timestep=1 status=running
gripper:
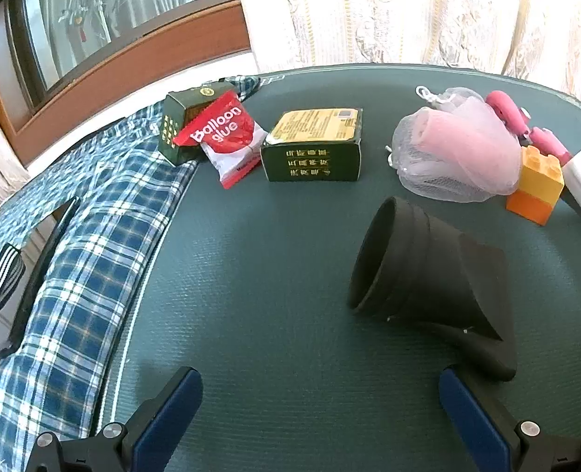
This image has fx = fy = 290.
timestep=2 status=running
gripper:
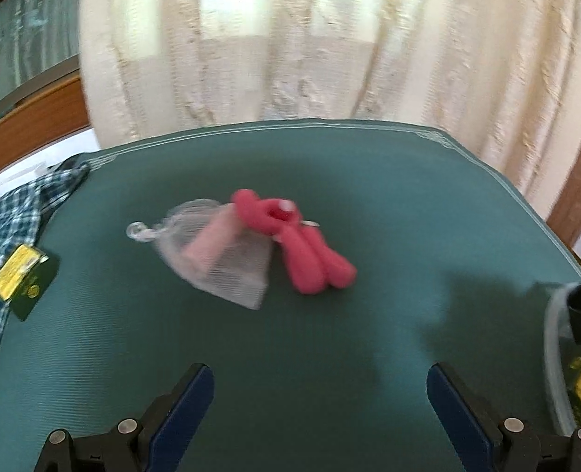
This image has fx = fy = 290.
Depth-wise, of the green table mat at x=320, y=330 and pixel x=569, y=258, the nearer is the green table mat at x=320, y=330.
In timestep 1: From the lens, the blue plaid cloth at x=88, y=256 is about 0.157 m away.
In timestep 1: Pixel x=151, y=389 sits 0.123 m from the camera.
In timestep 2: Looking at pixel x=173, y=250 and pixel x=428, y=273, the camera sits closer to pixel x=173, y=250.
